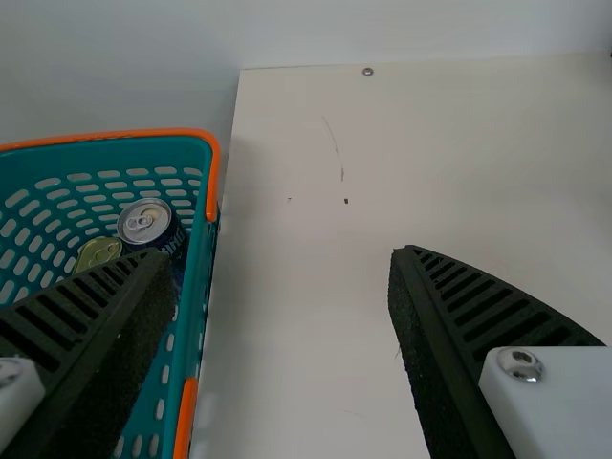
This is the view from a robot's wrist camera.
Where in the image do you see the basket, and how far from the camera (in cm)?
(199,277), 29.0 centimeters
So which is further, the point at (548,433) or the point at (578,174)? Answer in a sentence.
The point at (578,174) is deeper.
